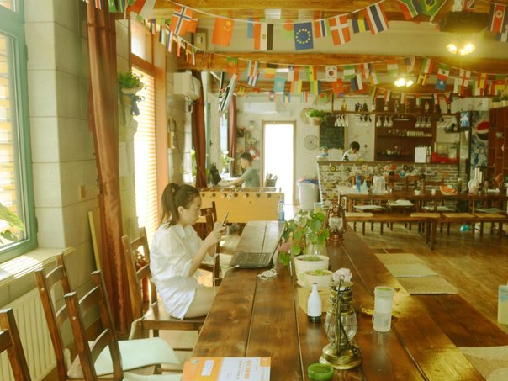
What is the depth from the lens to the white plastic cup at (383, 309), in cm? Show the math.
Opposite edges: (384, 285), (381, 332)
True span parallel to the image plane ~ 19.4 cm
Apparent span = sqrt((384 - 381)**2 + (332 - 285)**2) = 47 px
Focal length ~ 530 px
Depth = focal length * true span / apparent span = 530 * 19.4 / 47 = 218.8 cm
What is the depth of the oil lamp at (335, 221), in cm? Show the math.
Opposite edges: (336, 200), (335, 241)
True span parallel to the image plane ~ 34.2 cm
Apparent span = sqrt((336 - 335)**2 + (241 - 200)**2) = 41 px
Depth = focal length * true span / apparent span = 530 * 34.2 / 41 = 442.1 cm
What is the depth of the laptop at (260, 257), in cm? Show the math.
Opposite edges: (230, 265), (277, 248)
True span parallel to the image plane ~ 32.6 cm
Apparent span = sqrt((277 - 230)**2 + (265 - 248)**2) = 50 px
Depth = focal length * true span / apparent span = 530 * 32.6 / 50 = 345.6 cm
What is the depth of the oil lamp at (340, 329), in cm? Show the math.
Opposite edges: (351, 281), (338, 369)
True span parallel to the image plane ~ 31.4 cm
Apparent span = sqrt((351 - 338)**2 + (369 - 281)**2) = 89 px
Depth = focal length * true span / apparent span = 530 * 31.4 / 89 = 187.0 cm
